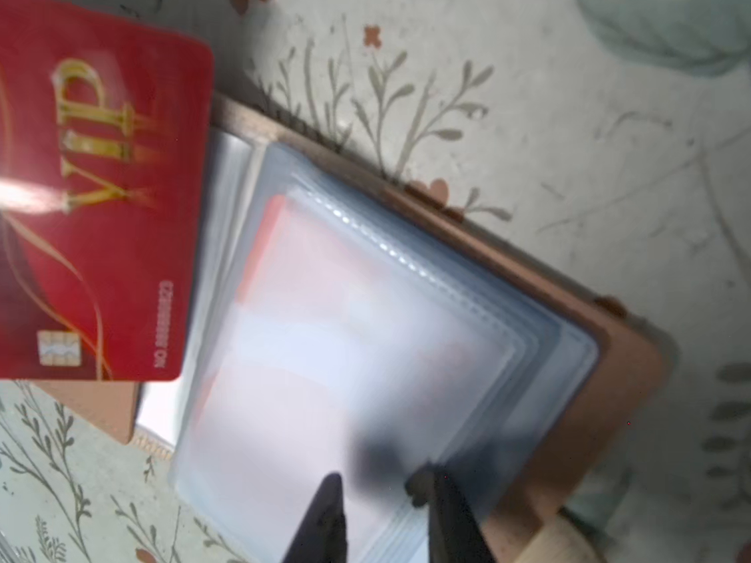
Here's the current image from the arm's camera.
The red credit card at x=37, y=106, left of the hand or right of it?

left

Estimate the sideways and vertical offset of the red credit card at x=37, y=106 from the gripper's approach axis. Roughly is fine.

left 7 cm, then up 7 cm

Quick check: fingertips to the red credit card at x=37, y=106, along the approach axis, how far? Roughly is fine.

2 cm

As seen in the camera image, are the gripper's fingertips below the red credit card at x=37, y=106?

yes

